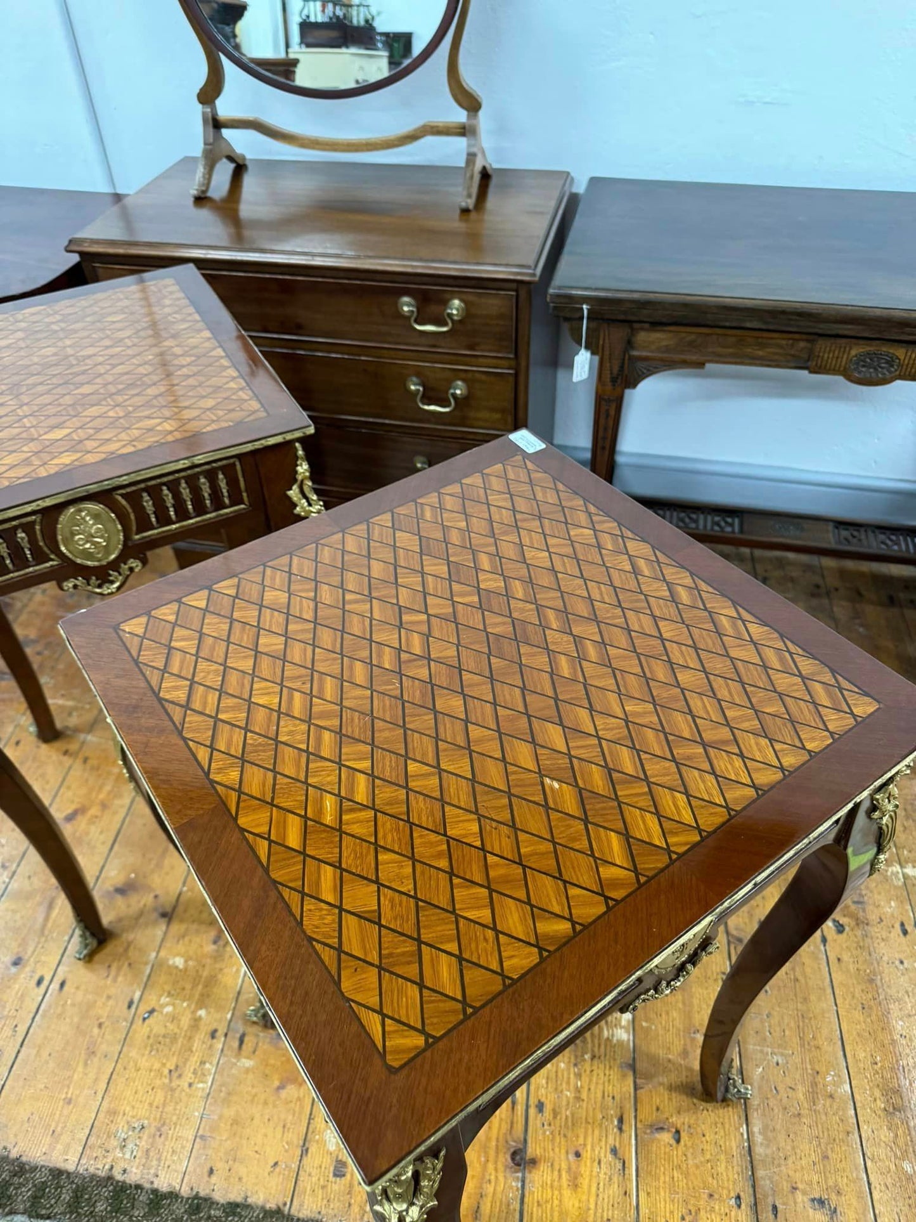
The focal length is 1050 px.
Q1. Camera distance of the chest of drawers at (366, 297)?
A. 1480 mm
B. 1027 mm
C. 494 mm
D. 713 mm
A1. A.

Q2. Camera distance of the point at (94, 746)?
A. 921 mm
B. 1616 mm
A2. B.

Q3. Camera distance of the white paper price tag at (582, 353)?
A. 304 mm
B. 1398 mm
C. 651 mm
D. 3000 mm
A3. B.

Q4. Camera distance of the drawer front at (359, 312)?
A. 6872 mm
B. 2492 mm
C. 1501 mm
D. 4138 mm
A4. C.

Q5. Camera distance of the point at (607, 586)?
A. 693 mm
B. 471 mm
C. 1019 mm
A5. C.

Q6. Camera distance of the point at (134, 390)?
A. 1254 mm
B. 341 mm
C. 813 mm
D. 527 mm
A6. A.

